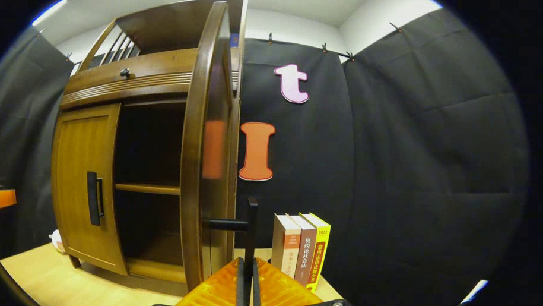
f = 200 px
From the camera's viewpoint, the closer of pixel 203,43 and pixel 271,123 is pixel 203,43.
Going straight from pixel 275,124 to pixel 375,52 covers 942mm.
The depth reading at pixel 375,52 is 992mm.
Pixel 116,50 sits 518mm from the camera.
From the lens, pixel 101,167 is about 329mm away.
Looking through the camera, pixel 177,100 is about 399mm away.
